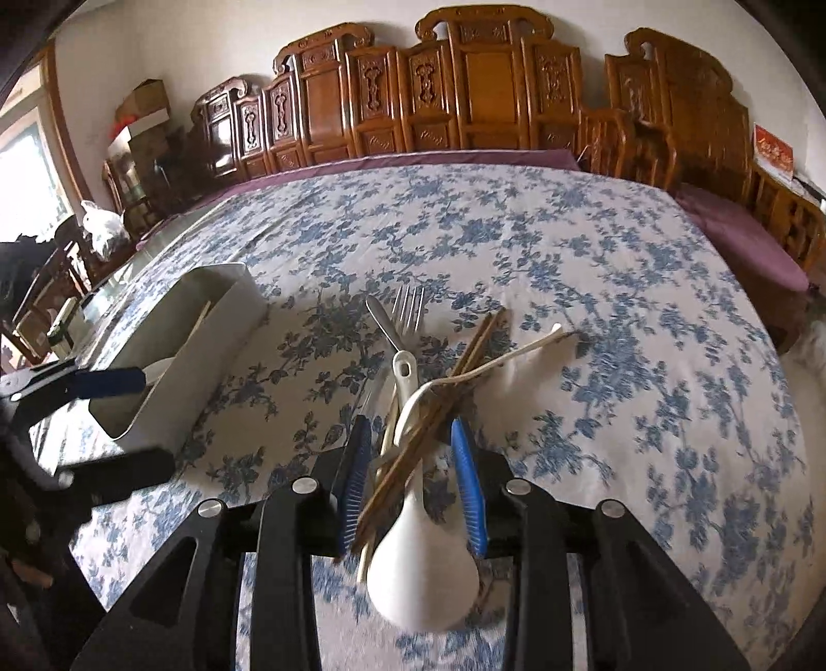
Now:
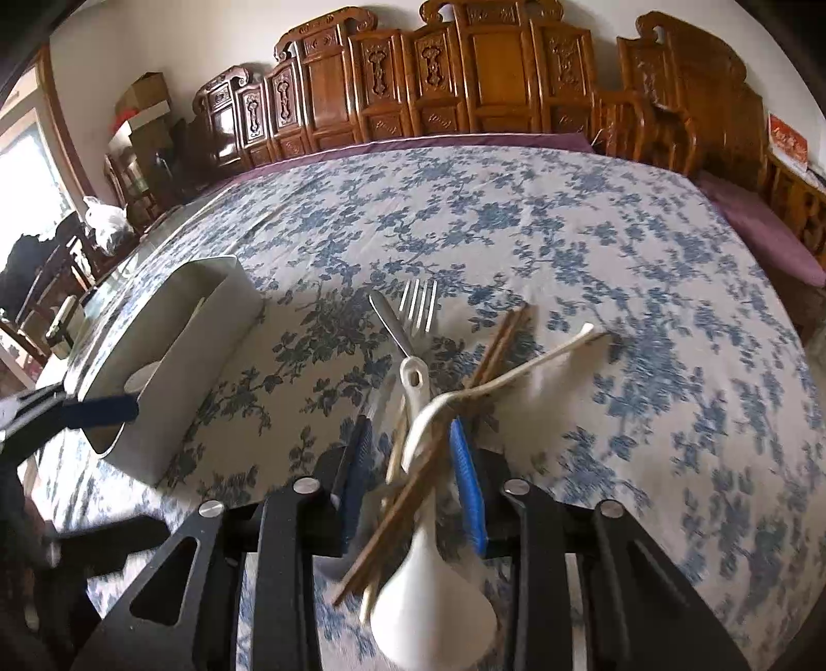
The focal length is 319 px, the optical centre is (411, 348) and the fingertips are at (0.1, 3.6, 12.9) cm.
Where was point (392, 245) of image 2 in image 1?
[385, 257]
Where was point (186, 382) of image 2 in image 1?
[197, 376]
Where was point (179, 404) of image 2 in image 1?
[191, 395]
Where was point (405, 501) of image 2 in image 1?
[396, 469]
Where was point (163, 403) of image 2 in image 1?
[175, 395]
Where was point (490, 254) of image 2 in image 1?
[472, 265]
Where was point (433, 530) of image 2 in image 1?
[421, 495]
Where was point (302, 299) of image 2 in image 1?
[303, 304]
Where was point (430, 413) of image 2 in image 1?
[417, 396]
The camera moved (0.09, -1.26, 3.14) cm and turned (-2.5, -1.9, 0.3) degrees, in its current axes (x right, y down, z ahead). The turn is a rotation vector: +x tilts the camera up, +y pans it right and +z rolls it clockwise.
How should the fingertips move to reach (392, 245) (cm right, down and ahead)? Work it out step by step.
Match in image 1: (385, 257)
Lens distortion: small
Without the rotation = (385, 257) rotated by (2.5, 1.9, -0.3) degrees = (395, 242)
Parallax in x = 395 - 392 = 3 px, too small to triangulate
Depth ≈ 29.9 cm
Right of the camera ≈ -1.8 cm
Down from the camera ≈ -10.1 cm
From the fingertips = (right, down, depth) - fingertips = (-1.8, -10.1, 29.9) - (0.1, 3.6, 12.9) = (-1.9, -13.7, 17.0) cm
If I closed now, would that point be between the fingertips? no
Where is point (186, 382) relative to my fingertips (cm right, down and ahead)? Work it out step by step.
Match in image 1: (197, 376)
Lens distortion: too large to triangulate
Depth ≈ 19.6 cm
Right of the camera ≈ -17.0 cm
Down from the camera ≈ 2.6 cm
From the fingertips = (right, down, depth) - fingertips = (-17.0, 2.6, 19.6) - (0.1, 3.6, 12.9) = (-17.1, -1.0, 6.7) cm
If I closed now, would that point be between the fingertips? no
